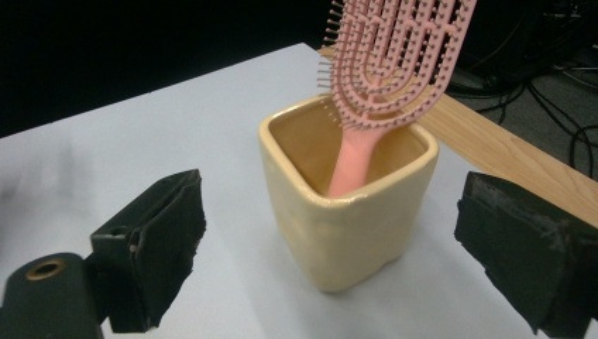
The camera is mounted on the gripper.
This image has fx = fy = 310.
Along the viewing direction, how far away is the cream square cup (mm)? Tell me briefly. Answer: About 146 mm.
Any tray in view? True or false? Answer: false
